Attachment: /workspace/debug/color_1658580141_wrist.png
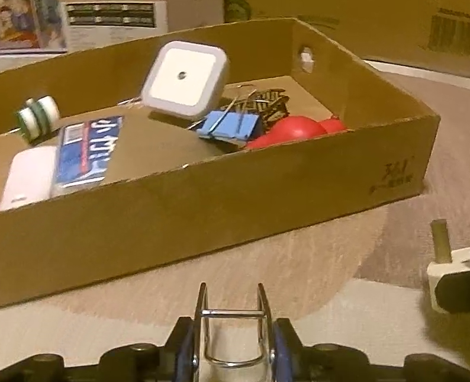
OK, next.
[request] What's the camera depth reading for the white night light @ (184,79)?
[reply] It's 35.7cm away.
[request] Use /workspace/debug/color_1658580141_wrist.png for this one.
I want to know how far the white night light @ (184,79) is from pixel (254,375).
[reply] Estimated: 24.7cm.
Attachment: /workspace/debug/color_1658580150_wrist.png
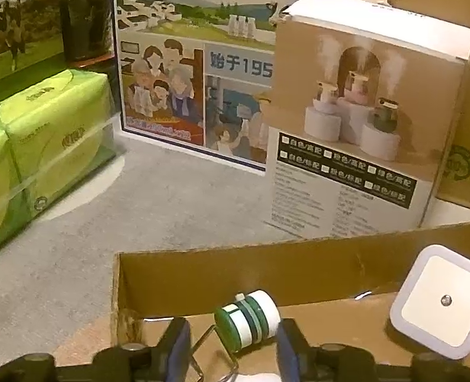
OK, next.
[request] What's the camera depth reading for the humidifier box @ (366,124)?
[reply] About 28.8cm.
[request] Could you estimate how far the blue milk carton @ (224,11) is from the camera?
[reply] Roughly 38.0cm.
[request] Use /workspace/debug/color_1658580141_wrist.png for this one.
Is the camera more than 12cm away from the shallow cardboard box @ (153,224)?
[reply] Yes
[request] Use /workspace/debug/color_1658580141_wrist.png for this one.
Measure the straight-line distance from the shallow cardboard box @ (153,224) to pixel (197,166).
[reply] Best guess: 4.0cm.
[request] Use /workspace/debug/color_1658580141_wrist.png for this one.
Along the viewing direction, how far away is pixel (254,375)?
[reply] Pixel (254,375) sits about 19.6cm away.
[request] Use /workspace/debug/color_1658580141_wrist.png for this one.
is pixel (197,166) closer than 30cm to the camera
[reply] Yes
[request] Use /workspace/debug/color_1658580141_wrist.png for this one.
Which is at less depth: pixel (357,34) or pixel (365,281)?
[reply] Pixel (365,281) is closer.
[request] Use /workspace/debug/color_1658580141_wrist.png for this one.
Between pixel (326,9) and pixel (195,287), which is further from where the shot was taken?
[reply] Pixel (326,9) is farther.
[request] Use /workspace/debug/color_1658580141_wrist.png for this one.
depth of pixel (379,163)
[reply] 26.1cm, roughly.
